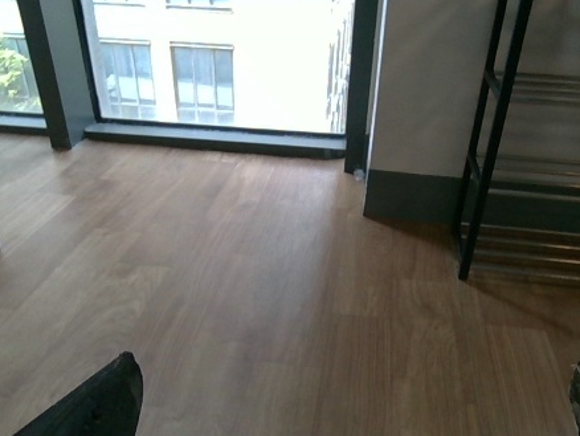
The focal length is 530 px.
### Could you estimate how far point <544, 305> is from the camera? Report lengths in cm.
90.2 centimetres

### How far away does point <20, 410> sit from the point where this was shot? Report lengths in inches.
27.4 inches

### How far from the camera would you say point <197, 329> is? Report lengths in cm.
84.7 centimetres

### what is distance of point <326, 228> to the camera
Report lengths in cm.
116.1 centimetres

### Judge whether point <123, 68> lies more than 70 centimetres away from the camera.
Yes

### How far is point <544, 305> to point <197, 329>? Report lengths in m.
0.599 metres

